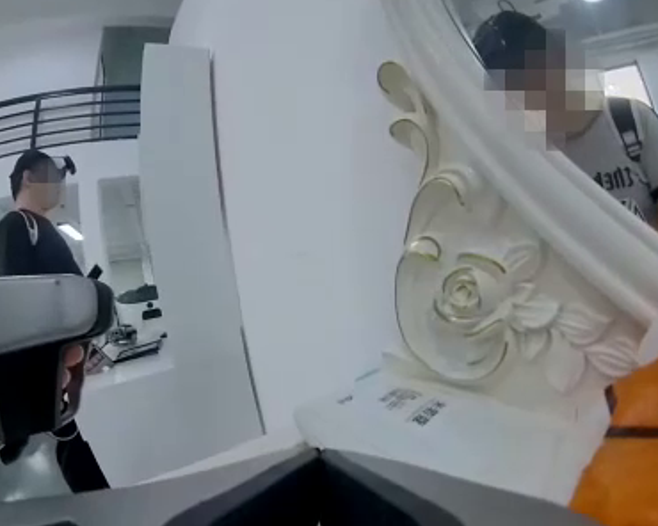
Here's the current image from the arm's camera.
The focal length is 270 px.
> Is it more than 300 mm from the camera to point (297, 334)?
Yep.
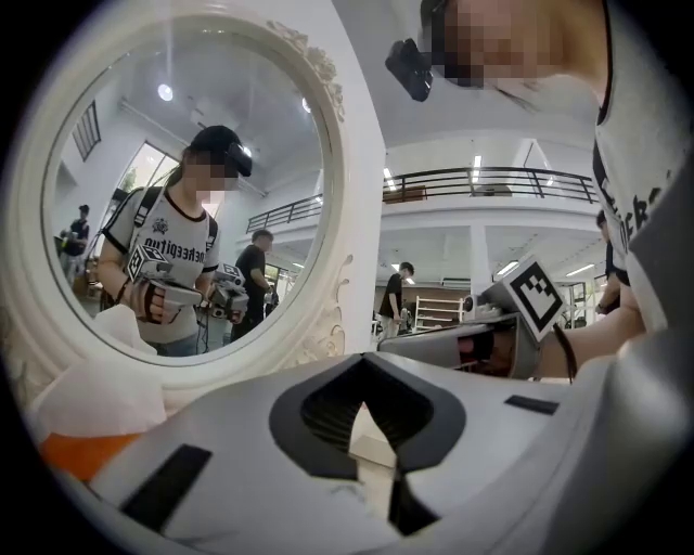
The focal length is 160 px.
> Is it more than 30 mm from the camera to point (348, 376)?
Yep.
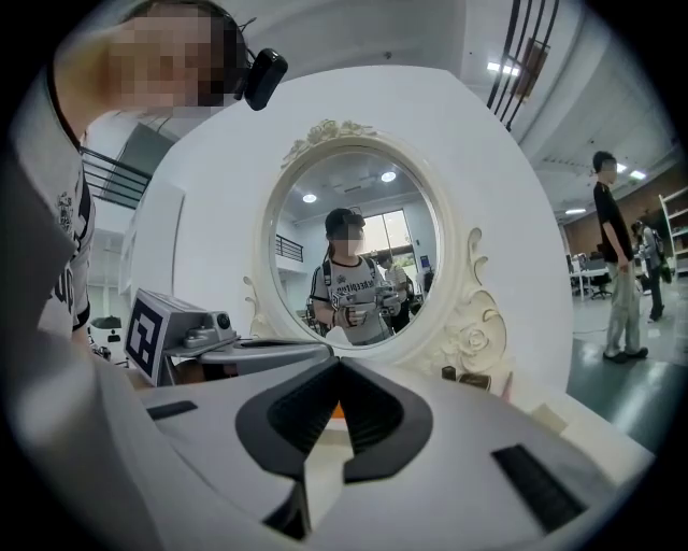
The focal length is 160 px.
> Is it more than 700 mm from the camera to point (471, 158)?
Nope.
